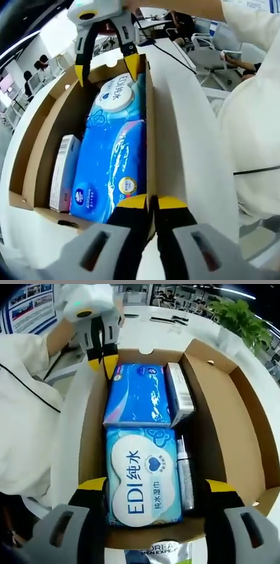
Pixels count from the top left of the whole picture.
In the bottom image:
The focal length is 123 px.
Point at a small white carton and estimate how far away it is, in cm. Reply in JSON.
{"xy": [179, 397], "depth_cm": 18.4}
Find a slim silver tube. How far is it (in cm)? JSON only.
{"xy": [186, 473], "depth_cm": 16.6}
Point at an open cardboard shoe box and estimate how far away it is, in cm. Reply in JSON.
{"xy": [247, 418], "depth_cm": 20.0}
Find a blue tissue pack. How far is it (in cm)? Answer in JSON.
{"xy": [139, 395], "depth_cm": 18.5}
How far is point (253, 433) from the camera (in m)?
0.19
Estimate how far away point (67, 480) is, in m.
0.17
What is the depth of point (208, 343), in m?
0.48
